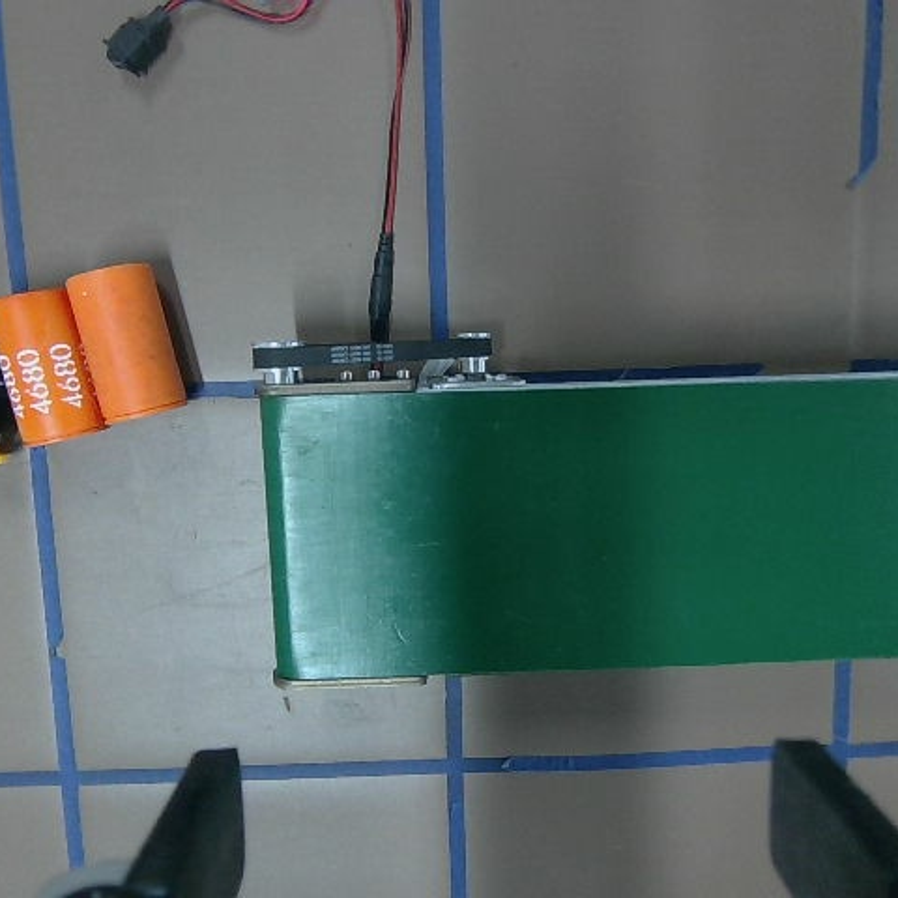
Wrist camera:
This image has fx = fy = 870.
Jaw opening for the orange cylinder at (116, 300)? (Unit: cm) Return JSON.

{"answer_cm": 4.3}

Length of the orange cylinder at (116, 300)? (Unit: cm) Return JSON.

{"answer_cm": 7.9}

